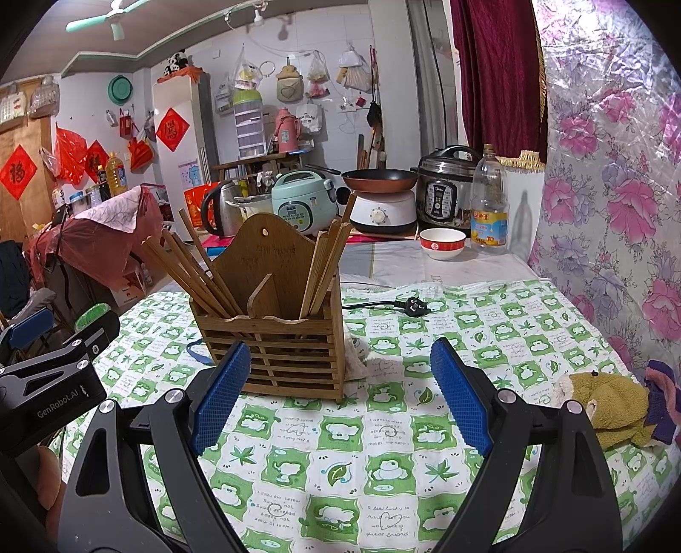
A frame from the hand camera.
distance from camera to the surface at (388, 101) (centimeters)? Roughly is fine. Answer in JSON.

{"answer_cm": 178}

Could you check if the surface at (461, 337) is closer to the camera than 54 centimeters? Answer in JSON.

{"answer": true}

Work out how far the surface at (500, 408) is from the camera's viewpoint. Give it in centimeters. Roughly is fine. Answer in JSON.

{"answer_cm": 6}

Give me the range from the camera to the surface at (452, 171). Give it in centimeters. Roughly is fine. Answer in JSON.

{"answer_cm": 72}

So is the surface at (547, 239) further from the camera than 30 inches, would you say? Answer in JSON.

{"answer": false}

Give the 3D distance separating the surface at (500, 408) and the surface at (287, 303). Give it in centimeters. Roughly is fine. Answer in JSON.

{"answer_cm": 24}

